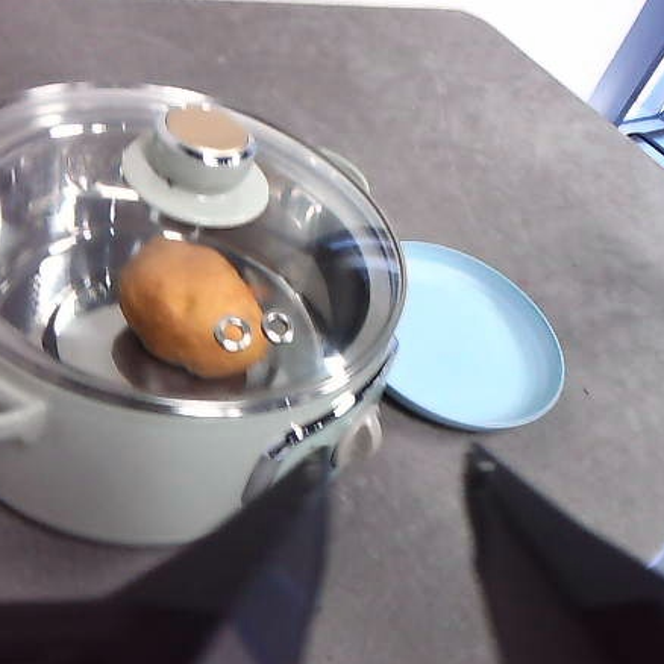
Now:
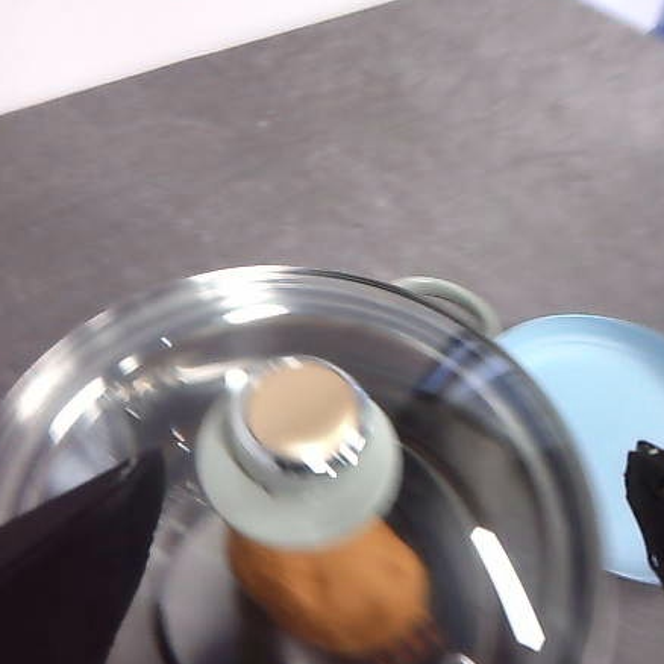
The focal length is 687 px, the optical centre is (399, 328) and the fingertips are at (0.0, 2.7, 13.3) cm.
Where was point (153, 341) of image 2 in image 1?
[117, 121]
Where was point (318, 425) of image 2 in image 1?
[215, 143]
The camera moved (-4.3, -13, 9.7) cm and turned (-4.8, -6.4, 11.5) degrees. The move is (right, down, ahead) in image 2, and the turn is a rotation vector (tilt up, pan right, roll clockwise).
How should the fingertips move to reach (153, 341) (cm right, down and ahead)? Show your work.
In image 1: (117, 121)
Lens distortion: small
Corrected for the turn = (117, 121) rotated by (4.8, 6.4, -11.5) degrees = (157, 120)
Parallax in y = 120 - 341 = -221 px
Pixels from centre = 120 - 328 = -208 px
Depth = (focal length * move down - pixels from centre * move ahead) / parallax = (687 * (-13) - (-208) * 9.7) / (-221) = (-8931 - (-2017.6)) / (-221) = -6913.4 / (-221) = 31.3 cm
Right of the camera = (x - centre x) * depth / focal length = (153 - 399) * 31.3 / 687 = -11.2 cm
Down from the camera = (y - centre y) * depth / focal length = (341 - 328) * 31.3 / 687 = 0.6 cm
Offset = (right, down, depth) - fingertips = (-11.2, 0.6, 31.3) - (0.0, 2.7, 13.3) = (-11.2, -2.1, 18.0) cm
Between the fingers? no
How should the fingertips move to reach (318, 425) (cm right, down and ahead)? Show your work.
In image 1: (215, 143)
Lens distortion: small
Corrected for the turn = (215, 143) rotated by (4.8, 6.4, -11.5) degrees = (253, 119)
Parallax in y = 119 - 425 = -306 px
Pixels from centre = 119 - 328 = -209 px
Depth = (focal length * move down - pixels from centre * move ahead) / parallax = (687 * (-13) - (-209) * 9.7) / (-306) = (-8931 - (-2027.3)) / (-306) = -6903.7 / (-306) = 22.6 cm
Right of the camera = (x - centre x) * depth / focal length = (318 - 399) * 22.6 / 687 = -2.7 cm
Down from the camera = (y - centre y) * depth / focal length = (425 - 328) * 22.6 / 687 = 3.2 cm
Offset = (right, down, depth) - fingertips = (-2.7, 3.2, 22.6) - (0.0, 2.7, 13.3) = (-2.7, 0.5, 9.3) cm
Between the fingers? no
